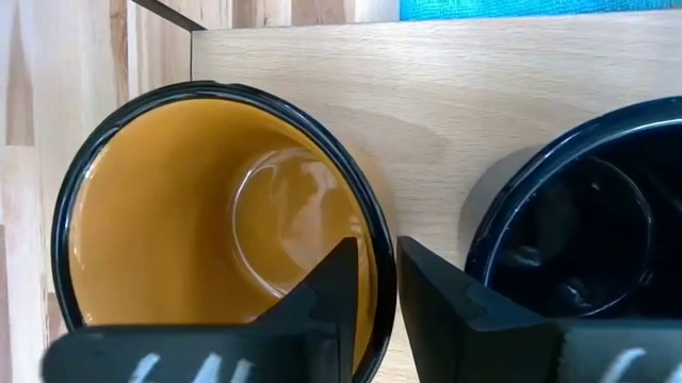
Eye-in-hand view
**In the approach direction, what's the distance between the fingertips and the amber mug located at [216, 193]? (in cm)**
5.3

**The amber mug located at [216, 193] right of the gripper? Answer yes or no.**
no

